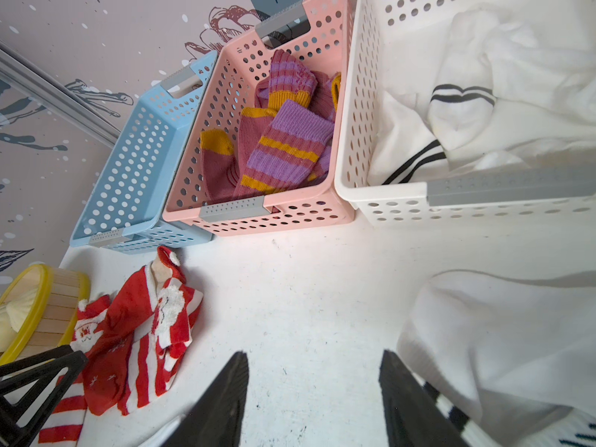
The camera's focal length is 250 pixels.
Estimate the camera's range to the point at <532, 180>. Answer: 12.9 cm.
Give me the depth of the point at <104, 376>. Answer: 34.2 cm.
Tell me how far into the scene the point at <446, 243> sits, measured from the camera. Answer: 21.2 cm.
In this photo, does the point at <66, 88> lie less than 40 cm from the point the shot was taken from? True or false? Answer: False.
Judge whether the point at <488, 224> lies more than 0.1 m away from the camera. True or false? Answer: True.
